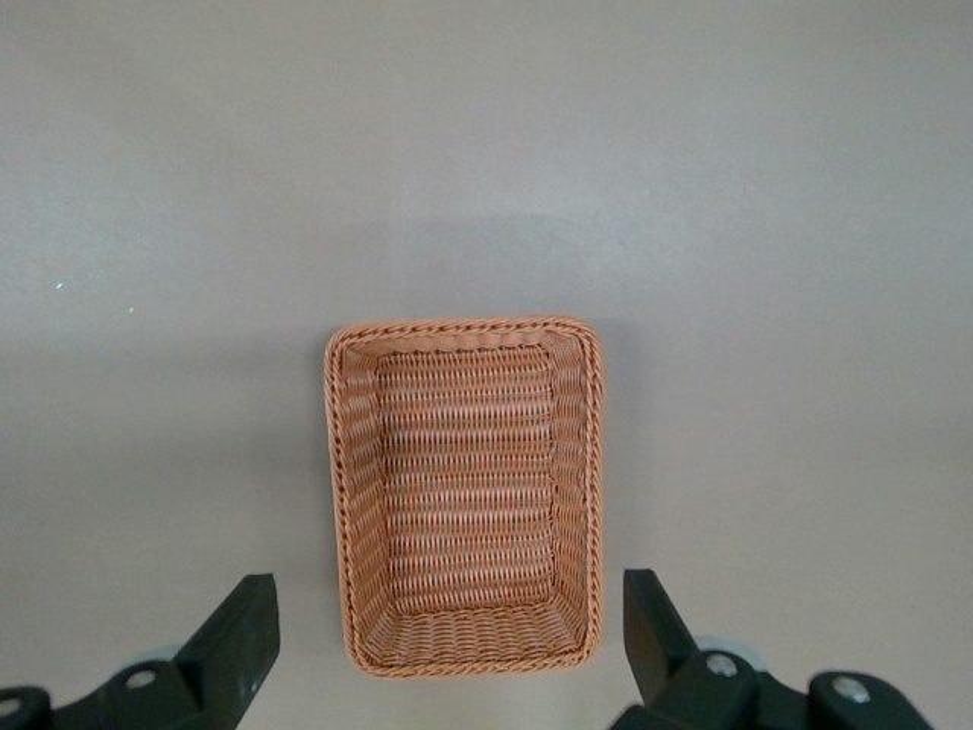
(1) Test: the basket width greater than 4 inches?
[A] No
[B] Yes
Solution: B
